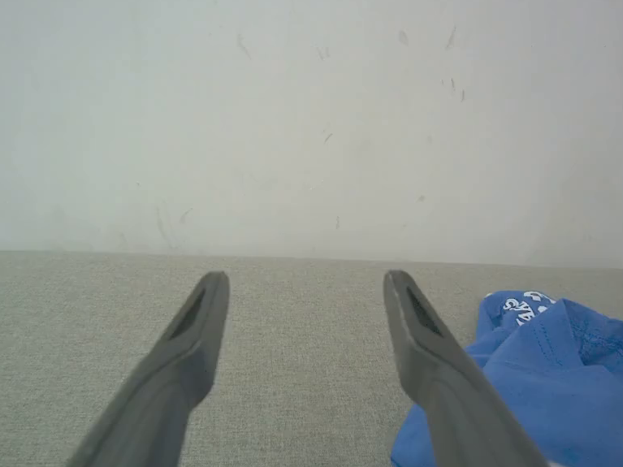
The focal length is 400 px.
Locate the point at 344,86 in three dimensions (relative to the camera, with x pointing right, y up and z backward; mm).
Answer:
(45, 196, -539)

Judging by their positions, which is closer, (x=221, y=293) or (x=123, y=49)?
(x=221, y=293)

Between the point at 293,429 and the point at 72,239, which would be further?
the point at 72,239

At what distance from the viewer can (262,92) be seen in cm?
53.7

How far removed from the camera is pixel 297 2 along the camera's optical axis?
49.4cm

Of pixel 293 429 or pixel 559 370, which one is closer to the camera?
pixel 559 370

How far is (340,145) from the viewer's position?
0.573m

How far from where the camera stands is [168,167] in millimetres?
573

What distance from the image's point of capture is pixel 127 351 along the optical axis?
30.1 cm

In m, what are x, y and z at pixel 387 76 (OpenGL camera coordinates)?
(0.102, 0.209, -0.537)

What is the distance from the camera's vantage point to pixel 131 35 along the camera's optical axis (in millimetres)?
500

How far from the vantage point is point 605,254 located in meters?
0.681

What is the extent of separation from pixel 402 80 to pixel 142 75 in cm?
33.8

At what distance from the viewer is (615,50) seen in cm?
53.7

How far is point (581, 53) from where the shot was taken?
0.537 meters

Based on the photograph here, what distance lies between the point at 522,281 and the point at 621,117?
13.03 inches

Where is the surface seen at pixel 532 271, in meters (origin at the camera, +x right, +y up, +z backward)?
(0.280, -0.048, -0.493)

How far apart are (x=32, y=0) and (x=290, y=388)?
53.6cm

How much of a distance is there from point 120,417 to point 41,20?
590mm

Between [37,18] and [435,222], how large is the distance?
23.60 inches

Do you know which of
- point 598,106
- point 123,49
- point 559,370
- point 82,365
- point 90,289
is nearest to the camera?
point 559,370

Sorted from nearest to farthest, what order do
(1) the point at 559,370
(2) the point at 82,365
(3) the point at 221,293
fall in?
(3) the point at 221,293
(1) the point at 559,370
(2) the point at 82,365

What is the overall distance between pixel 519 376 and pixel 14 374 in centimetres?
32.6
